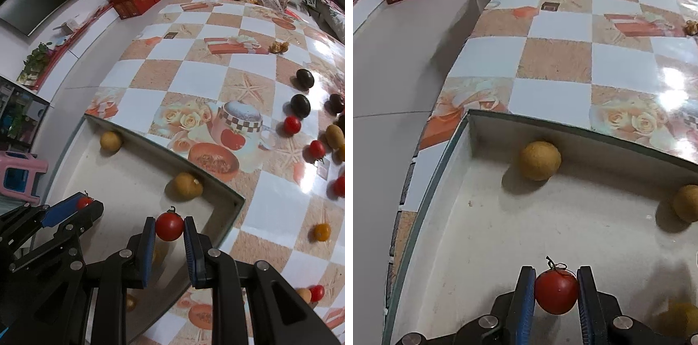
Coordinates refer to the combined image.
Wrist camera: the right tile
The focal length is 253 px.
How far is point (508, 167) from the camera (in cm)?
17.1
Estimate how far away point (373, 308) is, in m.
0.65
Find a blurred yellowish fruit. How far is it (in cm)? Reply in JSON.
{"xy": [681, 319], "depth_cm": 12.4}
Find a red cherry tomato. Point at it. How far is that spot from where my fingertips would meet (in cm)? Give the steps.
Where the fingertips would meet: pixel (556, 274), depth ~ 13.1 cm
Red cherry tomato: pixel (556, 293), depth ~ 11.1 cm
Ahead = object depth - fingertip depth = 11.1 - 13.1 = -2.0 cm
Right of the fingertips ~ 0.0 cm
Down from the fingertips ~ 0.4 cm
Total distance = sqrt(ahead**2 + right**2 + down**2) = sqrt((-2.0)**2 + 0.0**2 + 0.4**2) = 2.0 cm
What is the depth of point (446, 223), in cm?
15.6
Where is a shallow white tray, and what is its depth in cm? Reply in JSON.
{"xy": [595, 136], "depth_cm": 14.6}
